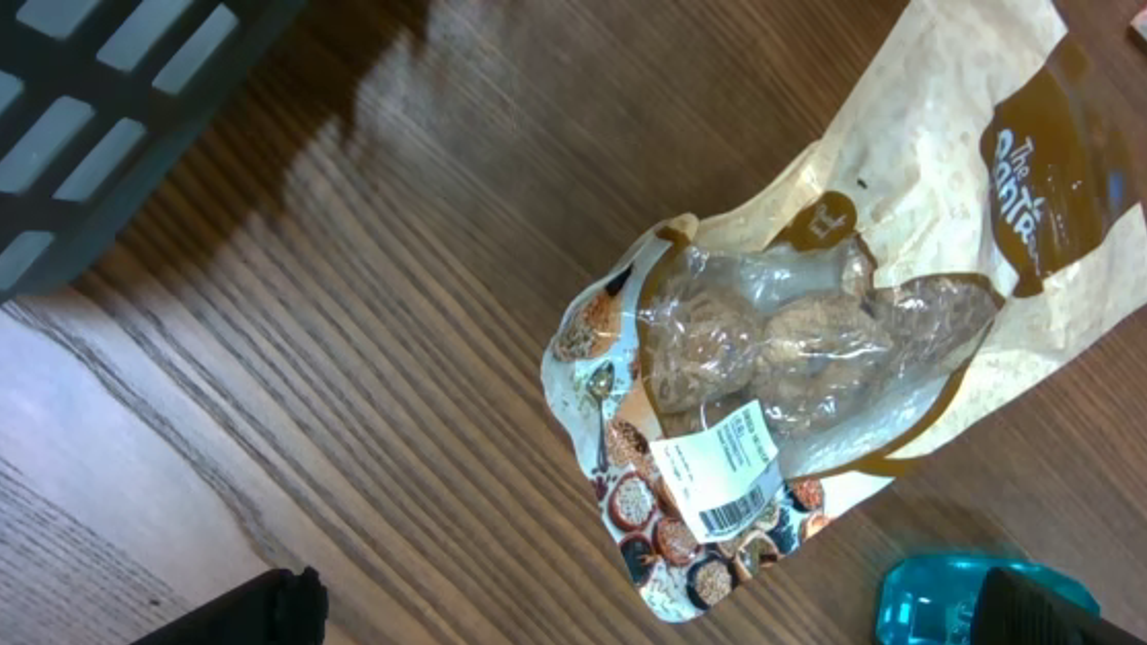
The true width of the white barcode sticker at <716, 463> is 3.6 cm.
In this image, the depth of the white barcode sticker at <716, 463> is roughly 21.6 cm.
